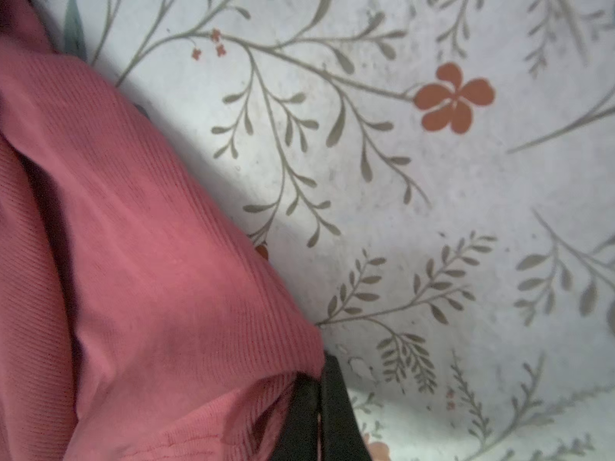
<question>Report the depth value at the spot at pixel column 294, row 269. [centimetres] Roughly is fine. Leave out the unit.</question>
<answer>10</answer>
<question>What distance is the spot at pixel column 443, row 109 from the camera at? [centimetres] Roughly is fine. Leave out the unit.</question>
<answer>7</answer>
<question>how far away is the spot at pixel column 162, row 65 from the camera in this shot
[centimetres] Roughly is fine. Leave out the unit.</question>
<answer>10</answer>
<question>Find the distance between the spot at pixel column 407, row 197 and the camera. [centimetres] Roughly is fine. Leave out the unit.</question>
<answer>8</answer>
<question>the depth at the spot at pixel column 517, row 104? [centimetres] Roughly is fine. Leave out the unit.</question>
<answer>6</answer>
